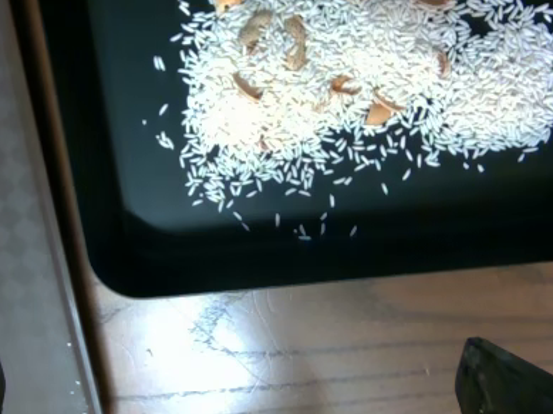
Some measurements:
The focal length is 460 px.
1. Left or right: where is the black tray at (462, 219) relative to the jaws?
Right.
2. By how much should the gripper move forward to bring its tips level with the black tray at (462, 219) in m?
Roughly 0.155 meters.
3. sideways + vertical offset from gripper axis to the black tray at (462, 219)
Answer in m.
Right: 0.131 meters; down: 0.036 meters.
